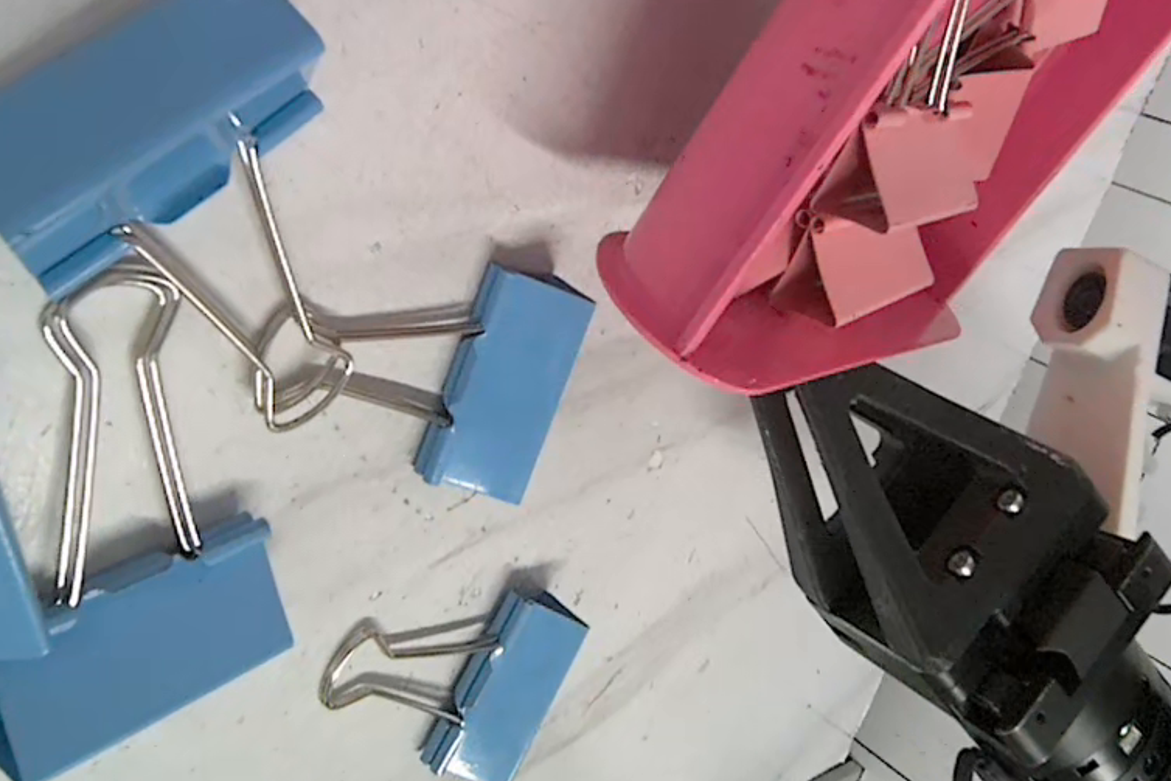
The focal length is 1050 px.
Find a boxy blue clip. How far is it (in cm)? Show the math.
Location: (109, 142)
Edge pixels: (92, 40), (202, 200)
Size in pixels = √((202 - 92)² + (200 - 40)²) = 194 px
Actual size ≈ 2.9 cm
Distance = focal length · actual size / size in pixels = 1050 · 2.9 / 194 = 15.7 cm
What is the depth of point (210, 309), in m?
0.182
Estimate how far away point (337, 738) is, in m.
0.271
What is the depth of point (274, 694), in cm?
24.5
